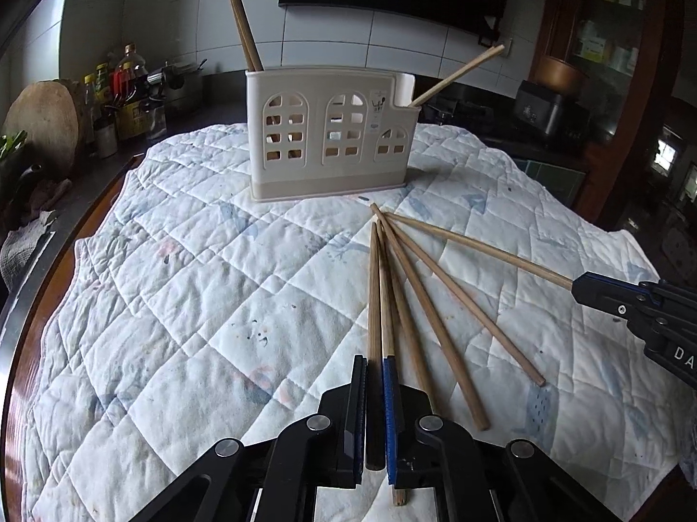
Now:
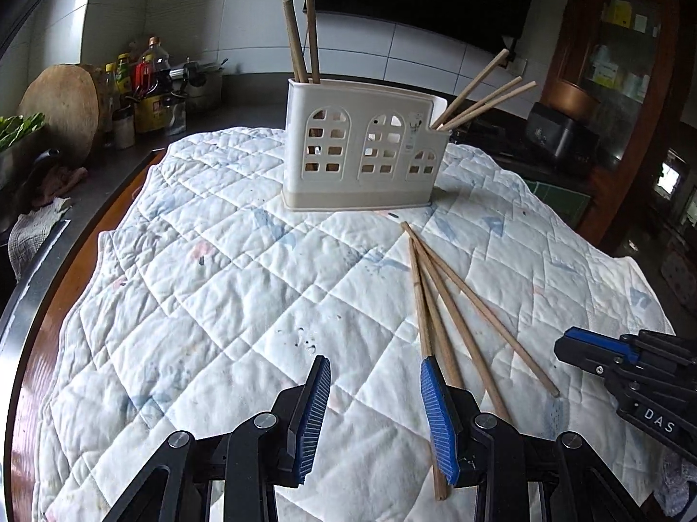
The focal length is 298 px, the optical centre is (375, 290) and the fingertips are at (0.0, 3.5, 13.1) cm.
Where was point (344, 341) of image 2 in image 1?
[297, 331]
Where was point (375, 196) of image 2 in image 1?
[344, 180]
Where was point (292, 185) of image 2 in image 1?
[256, 176]
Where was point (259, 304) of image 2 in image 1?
[216, 298]
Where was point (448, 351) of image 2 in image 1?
[413, 338]
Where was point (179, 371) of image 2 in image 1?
[139, 369]
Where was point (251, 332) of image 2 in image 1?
[207, 327]
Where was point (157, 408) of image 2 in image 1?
[120, 406]
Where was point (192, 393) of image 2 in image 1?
[149, 391]
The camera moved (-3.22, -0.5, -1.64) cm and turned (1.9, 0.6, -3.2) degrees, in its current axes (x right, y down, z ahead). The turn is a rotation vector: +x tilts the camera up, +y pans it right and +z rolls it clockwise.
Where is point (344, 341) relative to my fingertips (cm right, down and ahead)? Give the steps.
Same point in image 1: (297, 331)
Lens distortion: small
Corrected for the turn = (297, 331) rotated by (-1.9, -0.6, 3.2) degrees = (291, 337)
Disparity in x = 291 - 344 = -53 px
Pixels from centre = 291 - 375 = -84 px
Depth = (focal length * move right - pixels from centre * move ahead) / disparity = (298 * (-3.22) - (-84) * (-1.64)) / (-53) = (-959.56 - 137.76) / (-53) = -1097.32 / (-53) = 20.7 cm
Right of the camera = (x - centre x) * depth / focal length = (344 - 375) * 20.7 / 298 = -2.2 cm
Down from the camera = (y - centre y) * depth / focal length = (341 - 290) * 20.7 / 298 = 3.5 cm
Offset = (right, down, depth) - fingertips = (-2.2, 3.5, 20.7) - (0.0, 3.5, 13.1) = (-2.2, 0.0, 7.6) cm
Would closing now pinch that exact spot? no
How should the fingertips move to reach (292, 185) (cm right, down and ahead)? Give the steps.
Same point in image 1: (256, 176)
Lens distortion: too large to triangulate
Depth by eye ~ 29.5 cm
Right of the camera ~ -9.0 cm
Down from the camera ~ -11.2 cm
Offset = (right, down, depth) - fingertips = (-9.0, -11.2, 29.5) - (0.0, 3.5, 13.1) = (-9.0, -14.7, 16.4) cm
Would closing now pinch that exact spot? no
